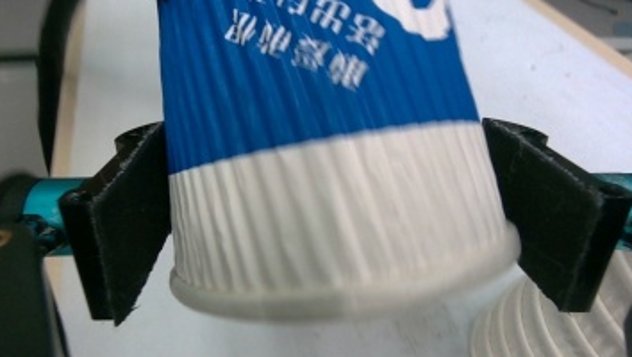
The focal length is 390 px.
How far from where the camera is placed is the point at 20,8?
158.8cm

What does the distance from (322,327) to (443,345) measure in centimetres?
6.2

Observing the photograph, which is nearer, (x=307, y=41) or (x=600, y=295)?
(x=307, y=41)

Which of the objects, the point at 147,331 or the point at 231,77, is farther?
the point at 147,331

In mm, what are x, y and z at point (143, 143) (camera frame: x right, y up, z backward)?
(-39, 8, -86)

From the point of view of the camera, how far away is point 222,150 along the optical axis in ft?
0.236

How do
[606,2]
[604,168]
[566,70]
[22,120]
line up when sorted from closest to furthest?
[604,168], [566,70], [22,120], [606,2]

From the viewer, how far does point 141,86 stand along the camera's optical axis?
0.299 meters

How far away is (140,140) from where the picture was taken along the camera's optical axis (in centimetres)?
8.7

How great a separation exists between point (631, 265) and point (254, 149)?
3.96 inches

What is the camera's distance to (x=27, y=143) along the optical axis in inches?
43.69

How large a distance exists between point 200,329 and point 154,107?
0.173m

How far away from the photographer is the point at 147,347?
0.182 metres

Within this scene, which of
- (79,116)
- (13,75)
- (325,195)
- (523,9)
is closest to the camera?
(325,195)

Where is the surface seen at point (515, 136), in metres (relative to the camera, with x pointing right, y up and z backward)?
(0.047, 0.010, -0.094)

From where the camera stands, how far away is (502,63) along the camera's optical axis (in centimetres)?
38.9

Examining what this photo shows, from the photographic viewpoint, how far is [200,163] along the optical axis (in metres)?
0.075

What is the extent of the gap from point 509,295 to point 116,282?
17.0cm

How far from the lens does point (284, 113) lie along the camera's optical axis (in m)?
0.068

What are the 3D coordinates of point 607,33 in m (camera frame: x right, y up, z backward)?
(1.427, 0.715, -1.948)

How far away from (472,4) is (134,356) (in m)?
0.497

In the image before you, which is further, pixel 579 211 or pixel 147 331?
pixel 147 331

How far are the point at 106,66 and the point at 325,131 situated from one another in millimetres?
312
